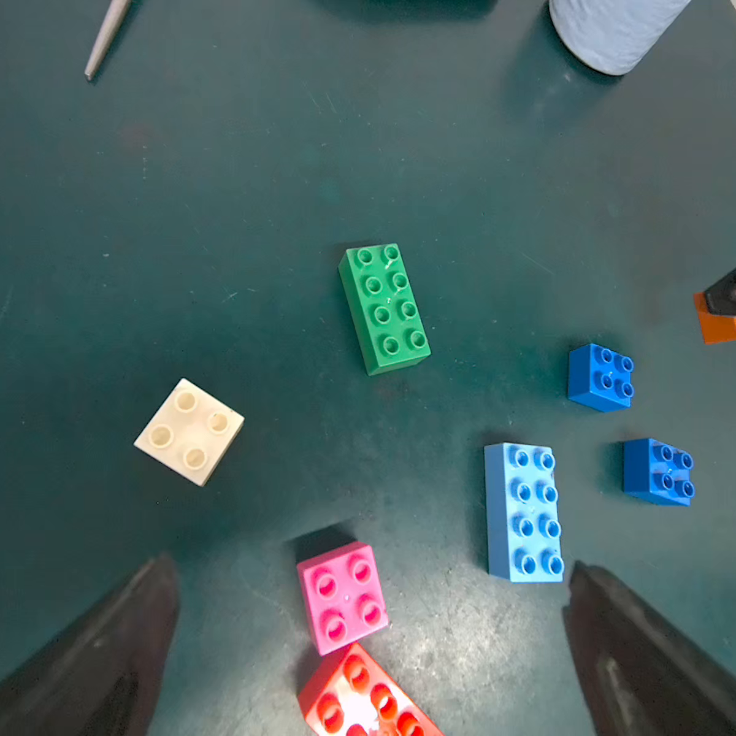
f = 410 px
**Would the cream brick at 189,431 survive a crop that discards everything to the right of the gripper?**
Yes

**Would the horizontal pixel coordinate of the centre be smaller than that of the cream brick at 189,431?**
No

